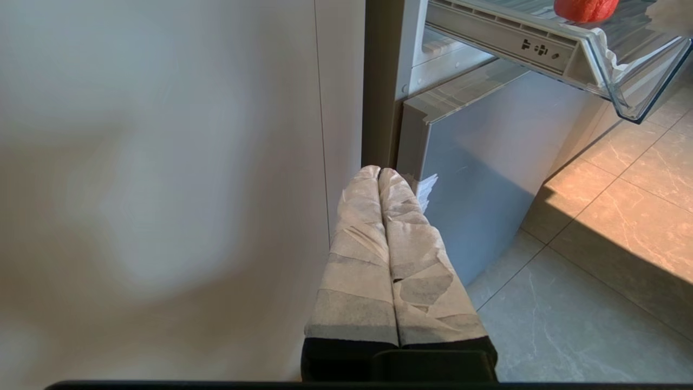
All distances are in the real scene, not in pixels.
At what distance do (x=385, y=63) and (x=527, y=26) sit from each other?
155 mm

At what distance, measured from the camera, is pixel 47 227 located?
0.860ft

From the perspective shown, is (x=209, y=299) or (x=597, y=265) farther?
(x=597, y=265)

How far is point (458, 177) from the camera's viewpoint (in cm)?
55.6

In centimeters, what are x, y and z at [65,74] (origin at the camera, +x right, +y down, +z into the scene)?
(-17.9, -8.0, 22.1)

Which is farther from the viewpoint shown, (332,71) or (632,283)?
(632,283)

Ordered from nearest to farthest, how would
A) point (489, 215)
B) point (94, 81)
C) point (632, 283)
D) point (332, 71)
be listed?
point (94, 81) → point (332, 71) → point (489, 215) → point (632, 283)

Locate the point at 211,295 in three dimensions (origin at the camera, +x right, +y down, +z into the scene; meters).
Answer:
(-0.168, 0.118, 0.434)

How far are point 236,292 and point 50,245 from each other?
0.23 meters

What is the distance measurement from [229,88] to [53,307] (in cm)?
24.2

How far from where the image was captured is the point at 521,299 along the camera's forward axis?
1.11m

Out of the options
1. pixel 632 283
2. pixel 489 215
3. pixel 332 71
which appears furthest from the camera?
pixel 632 283

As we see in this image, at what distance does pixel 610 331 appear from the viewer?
3.407 feet

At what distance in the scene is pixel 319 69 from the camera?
361 mm

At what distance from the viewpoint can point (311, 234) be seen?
1.692 feet

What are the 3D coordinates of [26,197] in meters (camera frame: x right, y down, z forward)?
(-0.224, -0.002, 0.242)

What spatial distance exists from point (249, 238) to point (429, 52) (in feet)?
1.06

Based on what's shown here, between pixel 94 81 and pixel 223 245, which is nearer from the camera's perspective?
pixel 94 81

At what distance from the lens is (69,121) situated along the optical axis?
0.23 metres

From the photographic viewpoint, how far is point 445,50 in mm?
459

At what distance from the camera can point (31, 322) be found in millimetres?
293

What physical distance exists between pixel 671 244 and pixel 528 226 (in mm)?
499

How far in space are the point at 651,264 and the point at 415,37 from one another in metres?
1.31
